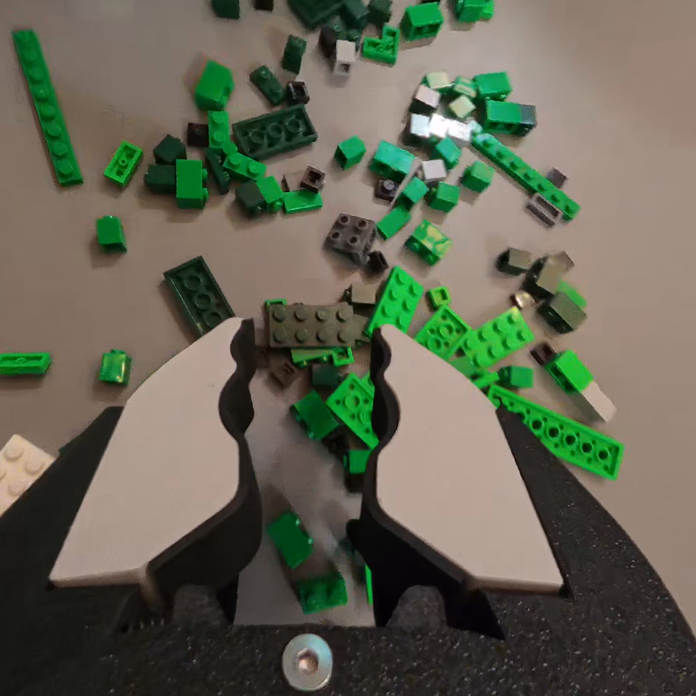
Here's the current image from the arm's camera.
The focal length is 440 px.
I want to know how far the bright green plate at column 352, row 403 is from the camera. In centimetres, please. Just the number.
16.8

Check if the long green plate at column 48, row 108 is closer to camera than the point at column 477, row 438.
Nope

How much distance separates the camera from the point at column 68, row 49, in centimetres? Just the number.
16.9

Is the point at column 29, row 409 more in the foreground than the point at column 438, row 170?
Yep

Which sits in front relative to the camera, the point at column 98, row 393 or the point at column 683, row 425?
point at column 98, row 393

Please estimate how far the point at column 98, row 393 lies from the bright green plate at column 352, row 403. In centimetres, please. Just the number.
9.3

